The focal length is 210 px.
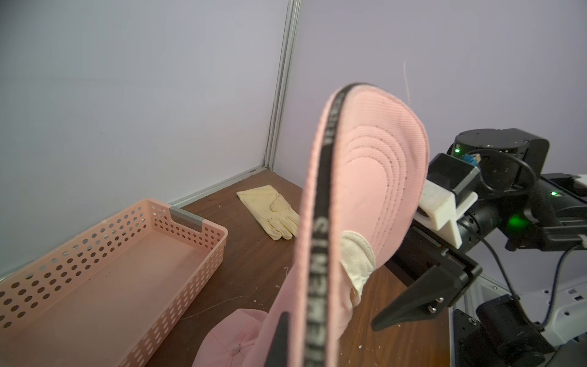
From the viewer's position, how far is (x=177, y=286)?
398 mm

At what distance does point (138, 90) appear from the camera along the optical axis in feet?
1.314

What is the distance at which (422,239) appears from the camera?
203mm

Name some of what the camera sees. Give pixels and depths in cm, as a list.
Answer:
- cap [375,177]: 13.6 cm

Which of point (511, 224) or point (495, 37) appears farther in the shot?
point (495, 37)

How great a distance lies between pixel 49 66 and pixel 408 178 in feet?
1.613

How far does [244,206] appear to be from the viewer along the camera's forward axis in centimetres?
62.5

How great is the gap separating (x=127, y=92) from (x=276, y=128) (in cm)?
48.3

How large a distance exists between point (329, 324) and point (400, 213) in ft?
0.403

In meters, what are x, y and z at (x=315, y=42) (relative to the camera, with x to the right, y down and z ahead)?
(0.066, -0.448, 0.626)

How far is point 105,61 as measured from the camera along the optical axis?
1.128ft

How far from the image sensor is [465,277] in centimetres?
17.9

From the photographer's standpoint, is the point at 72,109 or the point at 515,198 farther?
the point at 72,109

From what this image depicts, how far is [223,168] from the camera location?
68.9 centimetres

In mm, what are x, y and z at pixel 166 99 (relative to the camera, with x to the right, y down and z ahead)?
(-278, -204, 450)

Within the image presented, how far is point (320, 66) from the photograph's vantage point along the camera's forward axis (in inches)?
25.42

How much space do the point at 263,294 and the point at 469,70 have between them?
656 millimetres

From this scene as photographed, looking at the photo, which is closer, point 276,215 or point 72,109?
point 72,109
